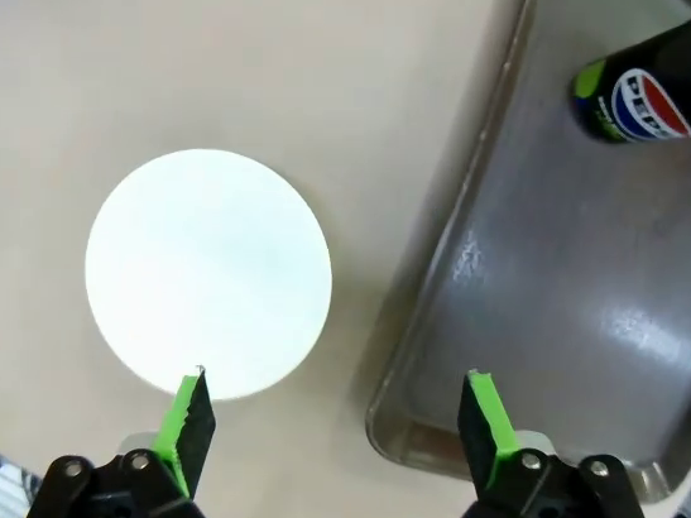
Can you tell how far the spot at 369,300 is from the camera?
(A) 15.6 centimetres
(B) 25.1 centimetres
(B) 25.1 centimetres
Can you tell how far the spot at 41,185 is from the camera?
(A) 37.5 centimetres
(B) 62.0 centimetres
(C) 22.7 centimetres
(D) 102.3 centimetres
(C) 22.7 centimetres
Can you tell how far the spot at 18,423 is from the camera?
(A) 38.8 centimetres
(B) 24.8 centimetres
(B) 24.8 centimetres
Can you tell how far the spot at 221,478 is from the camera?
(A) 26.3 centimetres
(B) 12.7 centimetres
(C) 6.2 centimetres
(A) 26.3 centimetres
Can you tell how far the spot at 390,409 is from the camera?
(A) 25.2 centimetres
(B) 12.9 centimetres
(A) 25.2 centimetres
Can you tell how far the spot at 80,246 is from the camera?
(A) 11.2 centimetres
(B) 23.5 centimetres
(B) 23.5 centimetres
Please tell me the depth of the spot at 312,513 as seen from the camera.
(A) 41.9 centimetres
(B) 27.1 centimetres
(B) 27.1 centimetres
